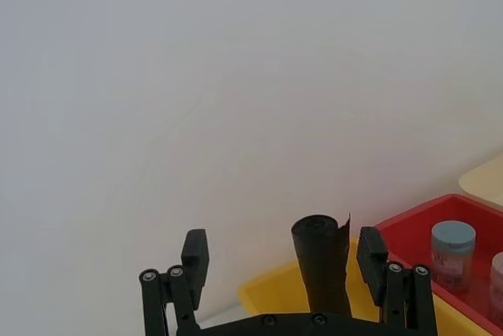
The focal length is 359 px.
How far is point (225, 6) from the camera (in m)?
0.347
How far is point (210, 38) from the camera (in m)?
0.351
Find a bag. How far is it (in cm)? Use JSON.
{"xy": [321, 266], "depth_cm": 31.9}
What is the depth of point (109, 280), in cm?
39.1
